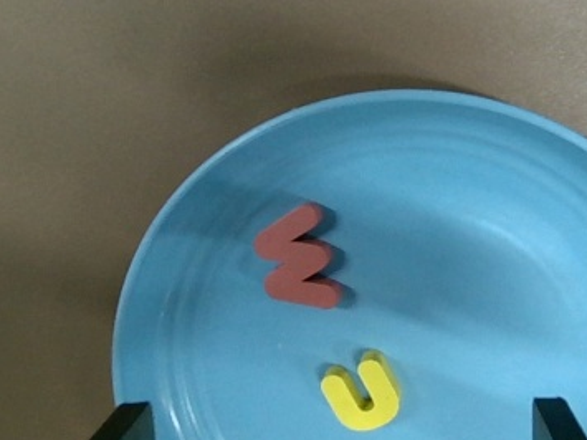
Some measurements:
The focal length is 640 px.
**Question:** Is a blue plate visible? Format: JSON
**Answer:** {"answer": true}

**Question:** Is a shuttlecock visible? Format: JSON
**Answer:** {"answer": false}

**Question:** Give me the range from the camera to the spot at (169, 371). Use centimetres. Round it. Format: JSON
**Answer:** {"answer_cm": 23}

